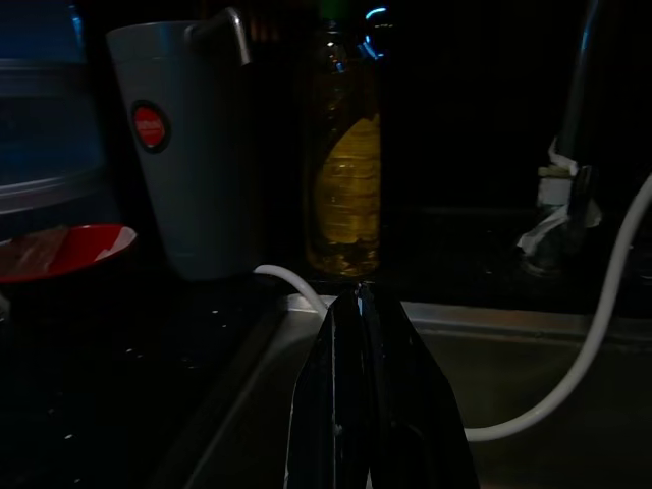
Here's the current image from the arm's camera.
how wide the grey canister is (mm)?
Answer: around 106 millimeters
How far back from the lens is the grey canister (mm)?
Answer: around 360 millimeters
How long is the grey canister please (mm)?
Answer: around 237 millimeters
